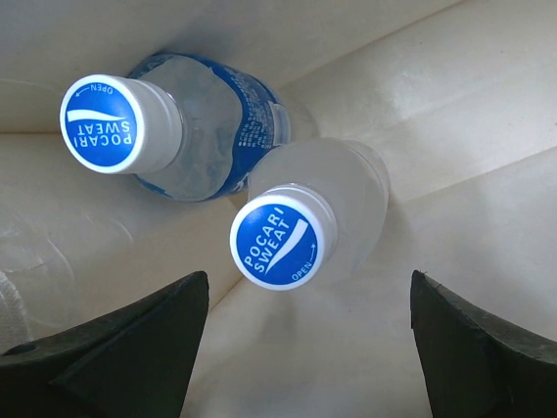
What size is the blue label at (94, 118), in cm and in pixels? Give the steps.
Physical span ≈ 2.4 cm
Opposite edges: (72, 96), (130, 153)
Span in pixels = √((130 - 72)² + (153 - 96)²) = 81 px
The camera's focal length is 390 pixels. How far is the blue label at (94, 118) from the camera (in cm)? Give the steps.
Depth = focal length × physical span / span in pixels = 390 × 2.4 / 81 = 11.6 cm
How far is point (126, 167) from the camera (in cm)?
12.1
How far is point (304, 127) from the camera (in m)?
0.293
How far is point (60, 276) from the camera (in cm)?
12.0
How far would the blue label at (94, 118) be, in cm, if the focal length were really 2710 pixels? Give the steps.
Depth = focal length × physical span / span in pixels = 2710 × 2.4 / 81 = 80.3 cm
